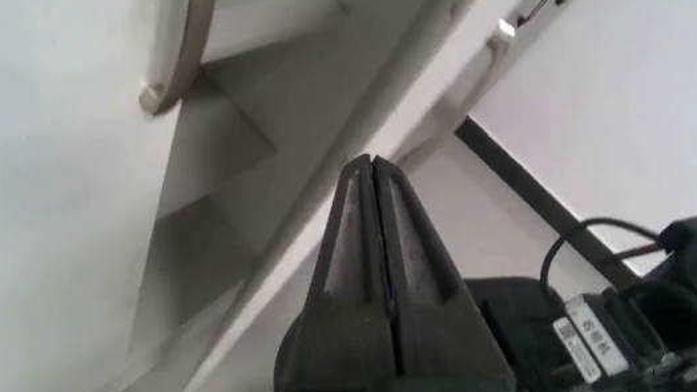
<question>If I'm looking through this camera, how far away is point (605, 59)? Measure in mm. Answer in JSON.</question>
<answer>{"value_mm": 919}</answer>
<question>Checking: how far is point (555, 209) from point (555, 180)? Measure in mm. Answer in JSON.</question>
<answer>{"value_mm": 88}</answer>
<question>Point (382, 35) — depth? Measure in mm. Answer in JSON.</question>
<answer>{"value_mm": 406}</answer>
<question>How much distance separates the camera from point (555, 209)? Measure in mm. Answer in JSON.</question>
<answer>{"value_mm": 1153}</answer>
<question>In this picture, how far from the camera is point (555, 180)? Measure in mm. Answer in JSON.</question>
<answer>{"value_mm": 1112}</answer>
<question>How far are point (605, 59) and point (382, 35) from each other? Measure in mm. Answer in JSON.</question>
<answer>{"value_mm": 737}</answer>
